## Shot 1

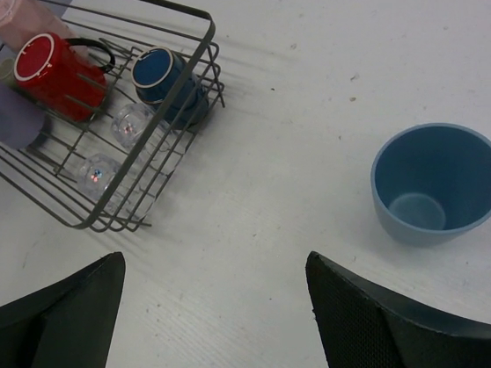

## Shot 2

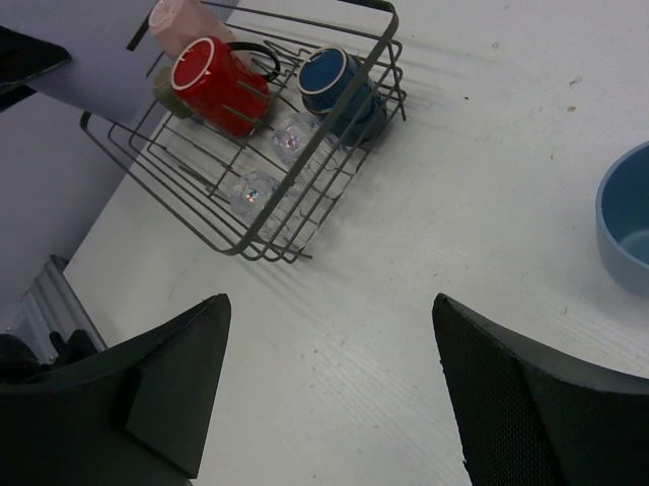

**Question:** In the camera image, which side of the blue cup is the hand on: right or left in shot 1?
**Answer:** left

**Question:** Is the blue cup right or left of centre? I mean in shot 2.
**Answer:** right

